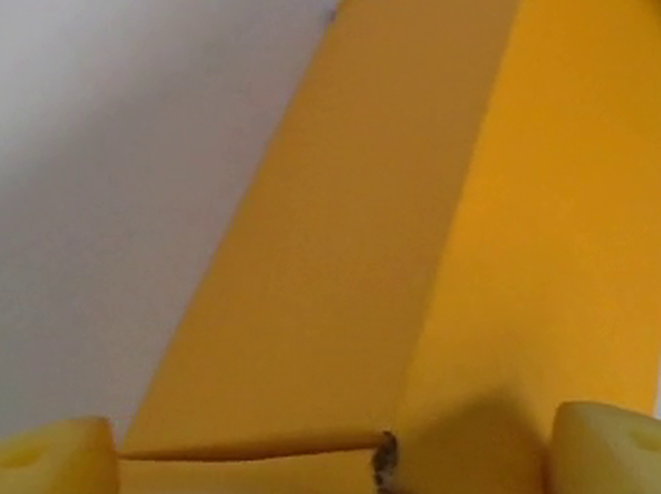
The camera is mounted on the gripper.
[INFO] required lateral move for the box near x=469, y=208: Right.
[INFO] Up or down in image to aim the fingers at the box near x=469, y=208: Up.
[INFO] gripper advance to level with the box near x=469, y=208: 2.4 cm.
